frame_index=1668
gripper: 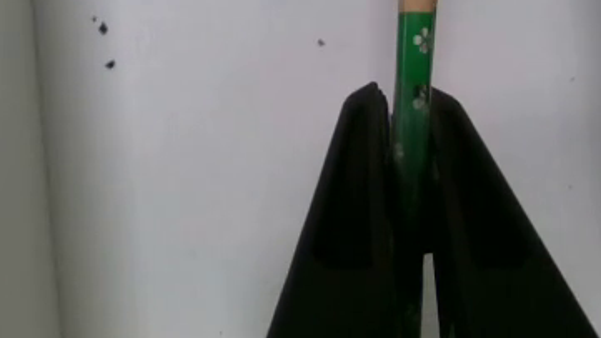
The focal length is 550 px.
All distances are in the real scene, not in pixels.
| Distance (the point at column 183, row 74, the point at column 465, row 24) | 12.1 centimetres |
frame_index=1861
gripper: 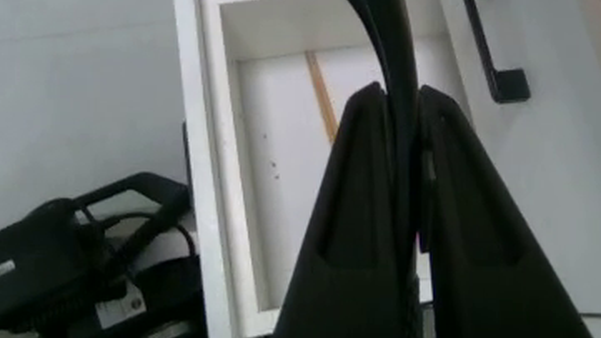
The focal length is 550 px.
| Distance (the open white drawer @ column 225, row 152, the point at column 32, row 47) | 83.5 centimetres |
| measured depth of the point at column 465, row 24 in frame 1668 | 22.2 centimetres |
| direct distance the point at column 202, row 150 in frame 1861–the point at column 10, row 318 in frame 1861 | 40.4 centimetres |
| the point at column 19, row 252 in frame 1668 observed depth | 20.2 centimetres |
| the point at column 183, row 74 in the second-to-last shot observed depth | 22.7 centimetres |
